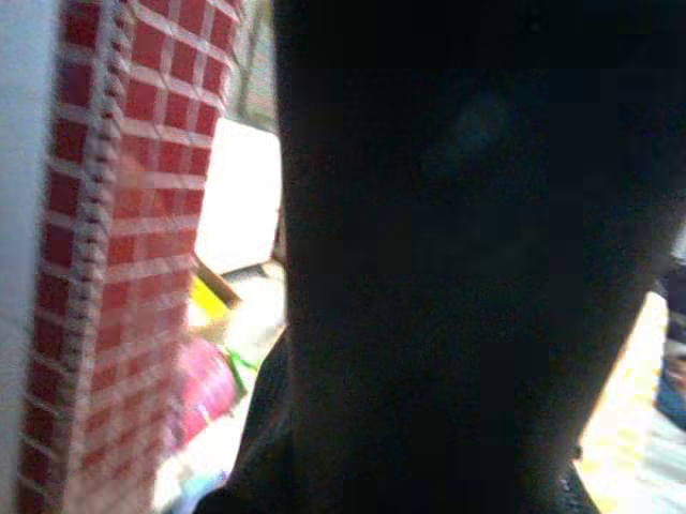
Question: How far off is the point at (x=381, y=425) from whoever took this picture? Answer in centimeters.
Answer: I'd say 6.3 cm.

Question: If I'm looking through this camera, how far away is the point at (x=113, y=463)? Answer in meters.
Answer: Its depth is about 0.487 m.

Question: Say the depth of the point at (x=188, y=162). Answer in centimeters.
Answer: It's 45.1 cm away.

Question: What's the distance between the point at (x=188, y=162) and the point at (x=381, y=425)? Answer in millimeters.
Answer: About 439 mm apart.

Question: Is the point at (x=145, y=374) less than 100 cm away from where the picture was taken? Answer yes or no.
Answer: yes

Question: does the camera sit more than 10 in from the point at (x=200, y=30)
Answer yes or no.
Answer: yes

